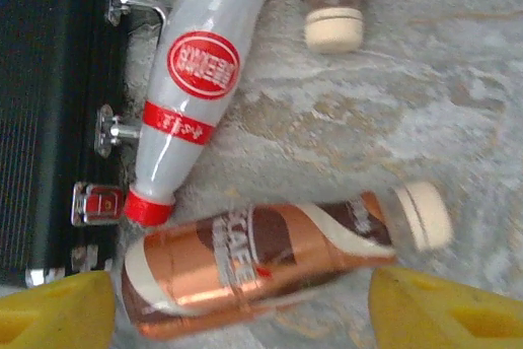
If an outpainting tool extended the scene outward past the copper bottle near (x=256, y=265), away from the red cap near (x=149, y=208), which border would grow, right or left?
right

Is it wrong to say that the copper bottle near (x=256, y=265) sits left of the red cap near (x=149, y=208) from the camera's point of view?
yes

